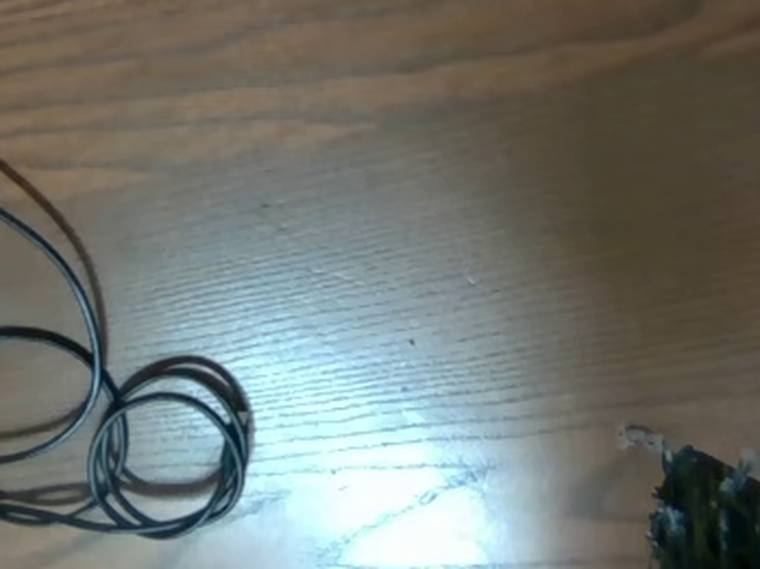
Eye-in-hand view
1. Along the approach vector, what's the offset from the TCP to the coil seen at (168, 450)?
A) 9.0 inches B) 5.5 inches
A
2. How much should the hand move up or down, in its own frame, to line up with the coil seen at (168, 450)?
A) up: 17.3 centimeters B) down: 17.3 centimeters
B
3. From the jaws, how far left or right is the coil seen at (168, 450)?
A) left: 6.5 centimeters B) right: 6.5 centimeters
A
